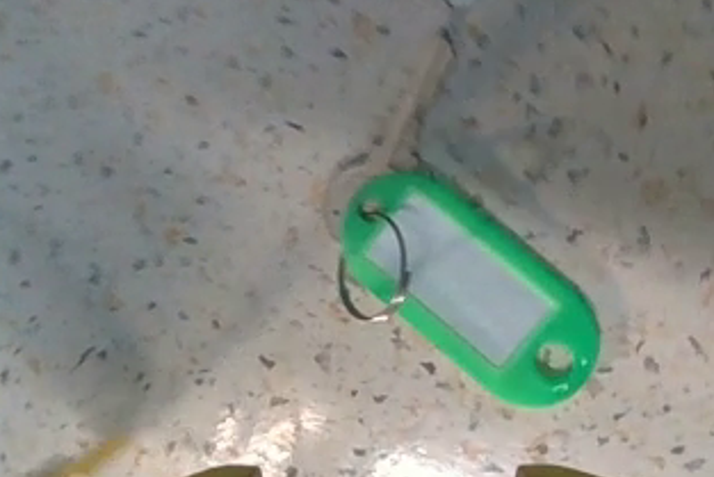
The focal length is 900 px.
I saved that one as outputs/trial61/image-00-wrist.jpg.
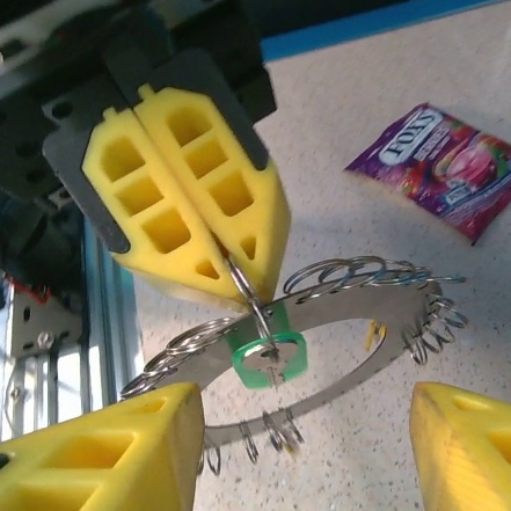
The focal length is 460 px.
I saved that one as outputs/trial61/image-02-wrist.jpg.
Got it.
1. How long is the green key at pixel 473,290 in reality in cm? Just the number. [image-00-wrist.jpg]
4.7
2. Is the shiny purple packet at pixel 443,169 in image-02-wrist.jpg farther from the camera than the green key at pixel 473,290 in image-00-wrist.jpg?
yes
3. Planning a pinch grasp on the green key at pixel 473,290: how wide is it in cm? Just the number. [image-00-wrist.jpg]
2.4
